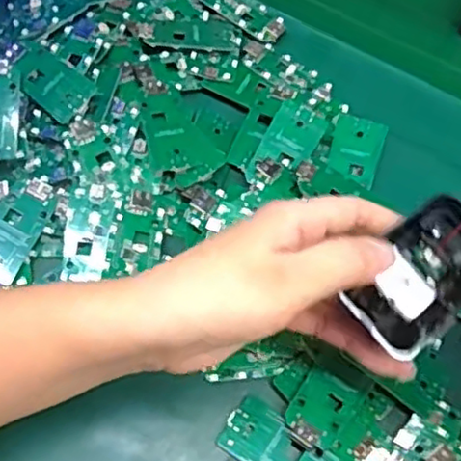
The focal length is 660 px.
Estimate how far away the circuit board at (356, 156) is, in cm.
41.6
